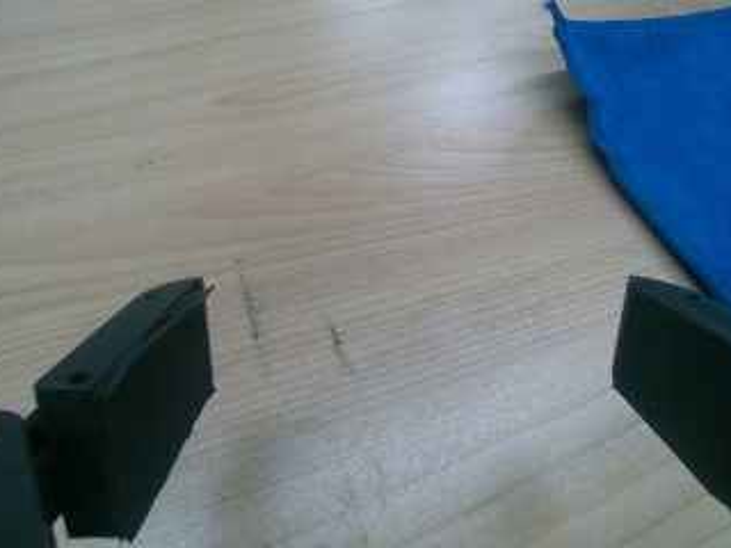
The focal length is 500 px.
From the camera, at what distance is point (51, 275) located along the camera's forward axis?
0.489 feet

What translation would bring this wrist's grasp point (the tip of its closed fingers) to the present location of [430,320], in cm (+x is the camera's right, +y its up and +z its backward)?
(1.1, -0.6, -3.2)

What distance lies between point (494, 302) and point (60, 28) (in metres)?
0.229

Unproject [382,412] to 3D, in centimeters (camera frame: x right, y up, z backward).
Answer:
(0.4, -3.6, -12.9)

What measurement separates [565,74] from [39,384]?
0.228 metres

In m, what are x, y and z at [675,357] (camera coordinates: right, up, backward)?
(0.050, -0.013, -0.080)

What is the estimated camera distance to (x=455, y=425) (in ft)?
0.419

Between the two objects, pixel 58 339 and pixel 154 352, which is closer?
pixel 154 352

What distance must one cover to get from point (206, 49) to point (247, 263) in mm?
122

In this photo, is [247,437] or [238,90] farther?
[238,90]

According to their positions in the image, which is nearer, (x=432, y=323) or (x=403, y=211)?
(x=432, y=323)

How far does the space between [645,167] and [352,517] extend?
15.9 cm

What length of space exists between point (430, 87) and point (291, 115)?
6.0cm

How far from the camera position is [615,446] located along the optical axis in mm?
126

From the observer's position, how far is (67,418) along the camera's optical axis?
0.061m

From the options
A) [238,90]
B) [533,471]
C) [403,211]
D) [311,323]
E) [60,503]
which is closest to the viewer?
[60,503]

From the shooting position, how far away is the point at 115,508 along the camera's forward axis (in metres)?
0.064

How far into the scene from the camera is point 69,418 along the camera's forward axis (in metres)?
0.061

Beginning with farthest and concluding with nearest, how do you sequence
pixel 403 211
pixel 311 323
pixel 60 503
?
1. pixel 403 211
2. pixel 311 323
3. pixel 60 503

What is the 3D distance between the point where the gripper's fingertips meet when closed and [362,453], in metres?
0.039

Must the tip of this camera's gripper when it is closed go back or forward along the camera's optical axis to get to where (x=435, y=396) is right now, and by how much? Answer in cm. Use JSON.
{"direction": "forward", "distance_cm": 1.8}

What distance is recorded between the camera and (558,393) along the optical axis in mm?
134

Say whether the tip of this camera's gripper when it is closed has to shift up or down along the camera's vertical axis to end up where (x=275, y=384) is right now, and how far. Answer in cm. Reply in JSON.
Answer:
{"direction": "down", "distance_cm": 2.2}

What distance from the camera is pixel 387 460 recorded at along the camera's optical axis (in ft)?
0.401

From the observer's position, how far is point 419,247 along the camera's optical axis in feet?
0.526

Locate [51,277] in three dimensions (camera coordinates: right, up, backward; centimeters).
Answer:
(-9.6, -0.1, -14.9)

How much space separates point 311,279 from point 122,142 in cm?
9.6
